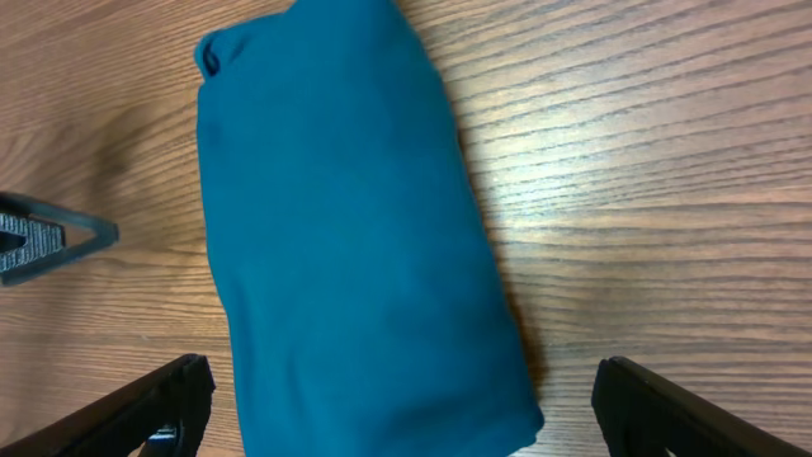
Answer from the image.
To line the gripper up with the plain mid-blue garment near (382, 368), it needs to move 0.01 metres left.
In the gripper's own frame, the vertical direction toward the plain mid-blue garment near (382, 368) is down.
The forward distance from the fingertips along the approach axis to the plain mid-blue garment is 0.08 metres.
